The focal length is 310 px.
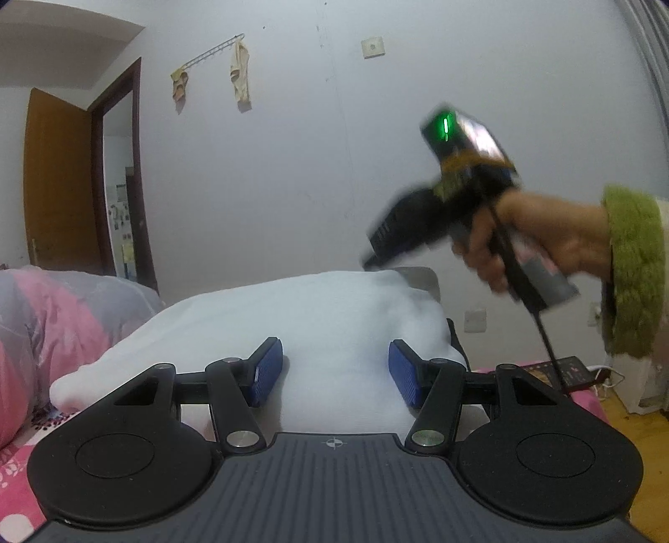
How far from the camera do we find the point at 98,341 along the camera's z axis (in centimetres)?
51.1

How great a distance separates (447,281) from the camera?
1064 mm

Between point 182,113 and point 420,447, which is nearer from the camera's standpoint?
point 420,447

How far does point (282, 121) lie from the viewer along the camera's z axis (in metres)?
1.147

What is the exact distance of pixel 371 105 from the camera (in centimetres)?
101.5

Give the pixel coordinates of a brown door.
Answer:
[58, 183]

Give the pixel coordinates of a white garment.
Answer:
(335, 317)

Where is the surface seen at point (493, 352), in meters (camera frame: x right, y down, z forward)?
(0.591, 0.290, 1.052)

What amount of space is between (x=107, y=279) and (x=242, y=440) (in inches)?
32.54

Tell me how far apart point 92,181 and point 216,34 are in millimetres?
1528

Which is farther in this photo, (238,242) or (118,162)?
(118,162)

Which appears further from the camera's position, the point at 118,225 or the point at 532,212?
the point at 118,225

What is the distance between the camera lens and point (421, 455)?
5.6 centimetres

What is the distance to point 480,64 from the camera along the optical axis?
83.7 centimetres

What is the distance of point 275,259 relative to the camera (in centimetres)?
129.9

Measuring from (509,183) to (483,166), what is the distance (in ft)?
0.088

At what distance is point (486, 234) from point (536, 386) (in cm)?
16.7

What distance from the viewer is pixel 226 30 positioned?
3.666 ft

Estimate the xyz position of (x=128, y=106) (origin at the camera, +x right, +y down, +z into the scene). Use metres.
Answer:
(-1.559, -1.267, 1.710)
